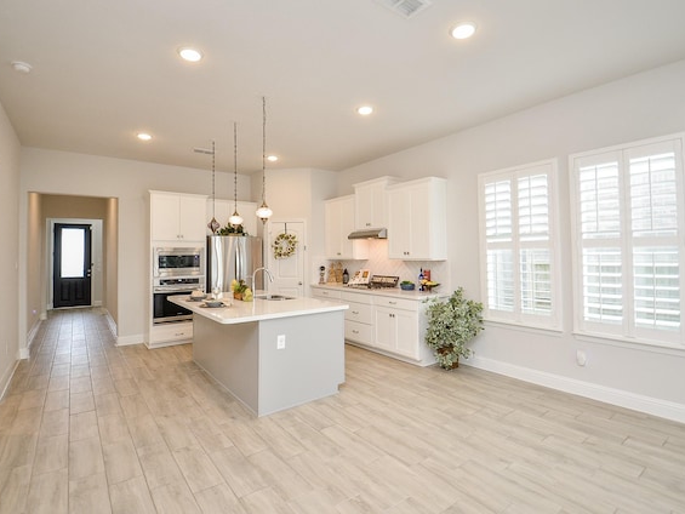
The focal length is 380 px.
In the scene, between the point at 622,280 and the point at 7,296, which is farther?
the point at 7,296

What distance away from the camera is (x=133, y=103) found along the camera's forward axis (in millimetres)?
3867

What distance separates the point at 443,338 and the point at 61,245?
407 inches

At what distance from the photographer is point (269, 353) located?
338 centimetres

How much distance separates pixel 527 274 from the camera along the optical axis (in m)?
4.01

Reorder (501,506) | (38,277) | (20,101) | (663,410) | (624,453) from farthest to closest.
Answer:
1. (38,277)
2. (20,101)
3. (663,410)
4. (624,453)
5. (501,506)

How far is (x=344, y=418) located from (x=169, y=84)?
335cm

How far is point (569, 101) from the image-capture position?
3683 millimetres

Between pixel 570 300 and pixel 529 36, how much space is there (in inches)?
95.7

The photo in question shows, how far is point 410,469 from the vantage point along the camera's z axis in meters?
2.44

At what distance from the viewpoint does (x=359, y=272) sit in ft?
20.7

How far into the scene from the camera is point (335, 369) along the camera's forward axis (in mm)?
3822

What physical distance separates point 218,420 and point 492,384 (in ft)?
8.97

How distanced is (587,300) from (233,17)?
12.4ft

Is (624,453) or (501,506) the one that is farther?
(624,453)

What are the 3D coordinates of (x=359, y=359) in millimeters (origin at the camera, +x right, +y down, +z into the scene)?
(229, 1361, 5004)

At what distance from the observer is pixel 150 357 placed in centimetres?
526

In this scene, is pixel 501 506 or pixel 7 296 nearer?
pixel 501 506

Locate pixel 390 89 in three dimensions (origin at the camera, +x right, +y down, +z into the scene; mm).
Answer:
(459, -1578, 3540)

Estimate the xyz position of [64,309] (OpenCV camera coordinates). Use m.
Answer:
(-7.15, 1.36, 9.89)

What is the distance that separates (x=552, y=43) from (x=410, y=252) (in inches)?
111

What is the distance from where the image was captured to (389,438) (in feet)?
9.40

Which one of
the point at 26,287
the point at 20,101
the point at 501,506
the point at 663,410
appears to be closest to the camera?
the point at 501,506
